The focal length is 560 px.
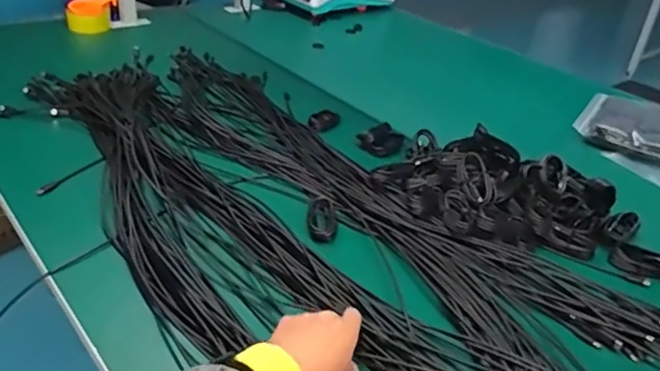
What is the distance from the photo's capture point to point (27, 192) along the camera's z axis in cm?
87.9

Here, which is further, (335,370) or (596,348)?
(596,348)

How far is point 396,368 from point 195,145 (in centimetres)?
52.0

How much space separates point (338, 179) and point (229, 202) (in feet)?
0.577

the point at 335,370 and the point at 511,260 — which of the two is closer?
the point at 335,370

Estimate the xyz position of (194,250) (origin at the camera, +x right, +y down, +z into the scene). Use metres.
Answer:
(-0.164, 0.079, 0.684)

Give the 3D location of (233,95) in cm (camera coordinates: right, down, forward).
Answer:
(-18.7, -17.3, 108.9)

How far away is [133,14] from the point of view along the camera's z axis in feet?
4.808

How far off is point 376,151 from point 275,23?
0.771 metres

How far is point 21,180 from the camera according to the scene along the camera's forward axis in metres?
0.909

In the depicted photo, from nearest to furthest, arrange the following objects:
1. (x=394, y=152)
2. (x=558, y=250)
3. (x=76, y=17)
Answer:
(x=558, y=250)
(x=394, y=152)
(x=76, y=17)

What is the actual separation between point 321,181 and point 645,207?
1.924ft

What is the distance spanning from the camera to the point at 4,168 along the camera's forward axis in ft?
3.047

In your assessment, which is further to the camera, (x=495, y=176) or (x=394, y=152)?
(x=394, y=152)

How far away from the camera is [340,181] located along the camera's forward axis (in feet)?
2.772

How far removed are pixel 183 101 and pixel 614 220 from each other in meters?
0.735

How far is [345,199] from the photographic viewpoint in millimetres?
805

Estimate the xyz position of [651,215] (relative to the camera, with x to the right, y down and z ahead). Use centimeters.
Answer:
(55.8, 5.1, 98.0)

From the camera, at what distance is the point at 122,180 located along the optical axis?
761 mm

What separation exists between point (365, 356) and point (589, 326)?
0.267m

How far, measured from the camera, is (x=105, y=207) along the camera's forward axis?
75.2cm

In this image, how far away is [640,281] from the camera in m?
0.721

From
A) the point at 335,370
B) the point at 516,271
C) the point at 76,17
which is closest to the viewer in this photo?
the point at 335,370
